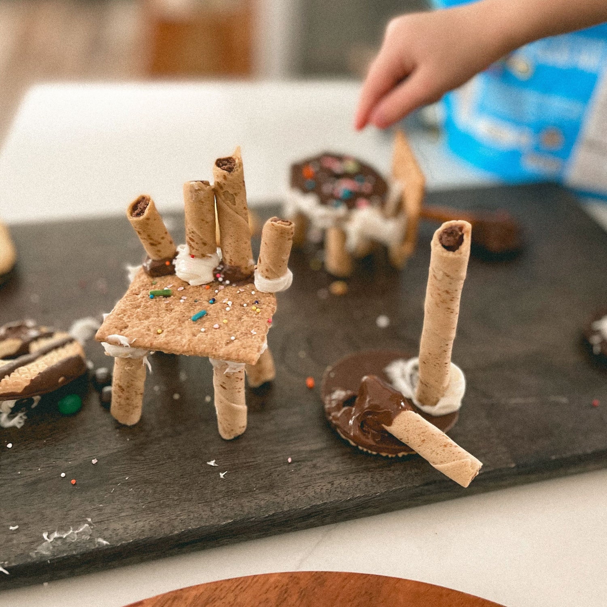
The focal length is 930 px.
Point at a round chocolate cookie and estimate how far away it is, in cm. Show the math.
Position in the image: (348, 394)
Edge pixels: (327, 367), (414, 451)
Size in pixels = √((414 - 327)² + (451 - 367)²) = 121 px
True size ≈ 5.1 cm
Depth = focal length · true size / size in pixels = 930 · 5.1 / 121 = 39.2 cm
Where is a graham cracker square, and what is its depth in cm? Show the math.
Position in the image: (180, 325)
Edge pixels: (110, 313), (270, 324)
Size in pixels = √((270 - 110)² + (324 - 313)²) = 160 px
True size ≈ 6.1 cm
Depth = focal length · true size / size in pixels = 930 · 6.1 / 160 = 35.5 cm
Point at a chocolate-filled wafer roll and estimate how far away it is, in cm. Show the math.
Position in the image: (442, 308)
Edge pixels: (428, 405), (455, 221)
Size in pixels = √((455 - 428)² + (405 - 221)²) = 186 px
True size ≈ 7.1 cm
Depth = focal length · true size / size in pixels = 930 · 7.1 / 186 = 35.5 cm
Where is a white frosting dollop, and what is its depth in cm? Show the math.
Position in the image: (411, 378)
Edge pixels: (384, 369), (461, 399)
Size in pixels = √((461 - 384)² + (399 - 369)²) = 83 px
True size ≈ 3.5 cm
Depth = focal length · true size / size in pixels = 930 · 3.5 / 83 = 39.2 cm
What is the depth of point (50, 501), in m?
0.359
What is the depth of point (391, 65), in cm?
47.0
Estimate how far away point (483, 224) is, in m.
0.512
